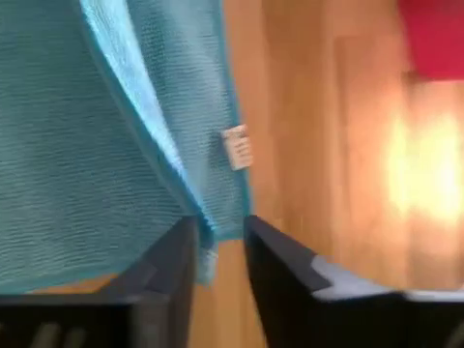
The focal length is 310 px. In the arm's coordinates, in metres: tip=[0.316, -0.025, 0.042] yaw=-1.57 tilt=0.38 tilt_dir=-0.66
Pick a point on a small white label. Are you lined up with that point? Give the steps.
Small white label: at (238, 146)
Where the gripper would land: (187, 205)
Gap right in the picture: about 0.029 m
Gap up in the picture: about 0.030 m
Picture right, in the arm's axes = (cos(yaw), sin(yaw)) = (cos(-1.57), sin(-1.57)) = (0.001, -1.000)
Picture up, in the arm's axes = (-sin(yaw), cos(yaw)) = (1.000, 0.001)
Move = gap right * picture right + gap up * picture up = 0.029 * (0.001, -1.000) + 0.030 * (1.000, 0.001) = (0.030, -0.029) m
Target = tip + move = (0.316, -0.025) + (0.030, -0.029) = (0.346, -0.054) m
Distance to move = sqrt(0.030^2 + (-0.029)^2) = 0.042 m
Lined up (within 0.02 m)? 0.042 >= 0.02, so no
